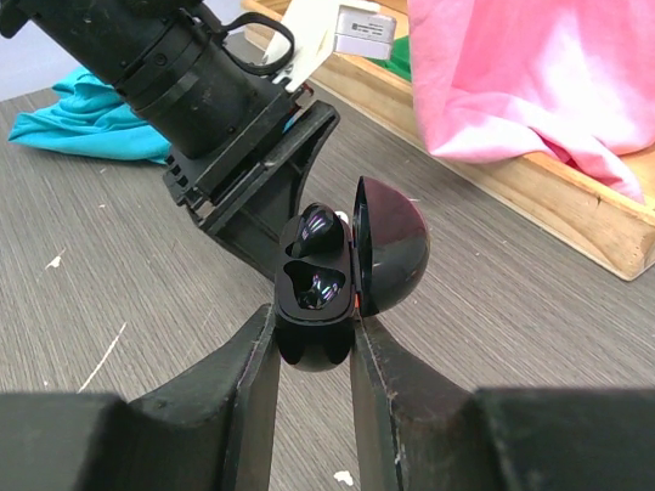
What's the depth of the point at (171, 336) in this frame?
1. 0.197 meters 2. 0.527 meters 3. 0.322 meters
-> 3.
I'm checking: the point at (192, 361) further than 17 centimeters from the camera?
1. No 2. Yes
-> 2.
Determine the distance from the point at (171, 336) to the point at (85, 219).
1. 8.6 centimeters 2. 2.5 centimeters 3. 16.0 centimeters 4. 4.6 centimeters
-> 3.
